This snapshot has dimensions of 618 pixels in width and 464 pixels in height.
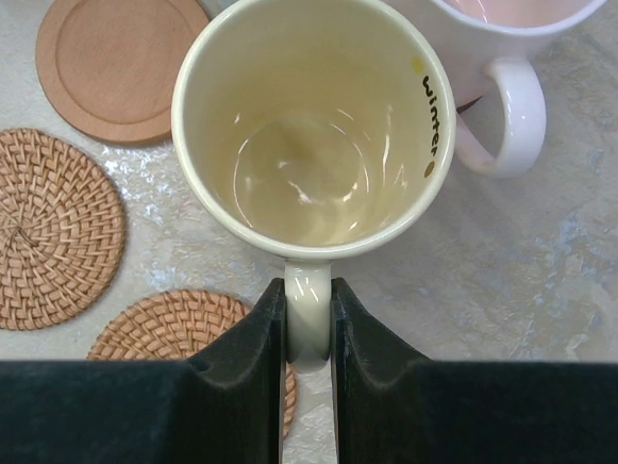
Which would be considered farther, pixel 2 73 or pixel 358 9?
pixel 2 73

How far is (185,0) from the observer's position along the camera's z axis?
0.710 feet

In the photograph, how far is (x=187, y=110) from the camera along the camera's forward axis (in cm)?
12.2

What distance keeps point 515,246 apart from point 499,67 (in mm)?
118

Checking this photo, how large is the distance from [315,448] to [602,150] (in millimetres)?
229

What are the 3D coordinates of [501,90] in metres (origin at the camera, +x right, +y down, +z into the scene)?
(0.066, -0.048, 0.142)

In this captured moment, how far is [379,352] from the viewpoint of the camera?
81 millimetres

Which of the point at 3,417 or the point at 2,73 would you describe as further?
the point at 2,73

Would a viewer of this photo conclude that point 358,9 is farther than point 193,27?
No

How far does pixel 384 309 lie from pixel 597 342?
0.405 feet

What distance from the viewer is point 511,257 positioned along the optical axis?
227mm

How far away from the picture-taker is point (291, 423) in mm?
214

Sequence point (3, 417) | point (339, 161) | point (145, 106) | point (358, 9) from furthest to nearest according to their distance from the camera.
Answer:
point (145, 106), point (339, 161), point (358, 9), point (3, 417)

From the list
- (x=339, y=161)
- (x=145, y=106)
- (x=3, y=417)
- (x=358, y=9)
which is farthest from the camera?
(x=145, y=106)

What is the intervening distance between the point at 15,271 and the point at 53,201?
0.04 m

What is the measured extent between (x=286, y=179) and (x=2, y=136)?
14.4 centimetres

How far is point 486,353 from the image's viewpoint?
22.4 centimetres

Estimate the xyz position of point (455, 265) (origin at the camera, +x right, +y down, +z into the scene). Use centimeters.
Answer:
(8.0, 1.8, 22.5)

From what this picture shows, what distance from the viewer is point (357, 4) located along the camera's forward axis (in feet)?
0.40

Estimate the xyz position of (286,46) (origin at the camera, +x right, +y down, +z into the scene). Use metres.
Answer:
(-0.007, -0.061, 0.139)

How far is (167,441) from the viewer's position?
3.3cm

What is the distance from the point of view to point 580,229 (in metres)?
0.23
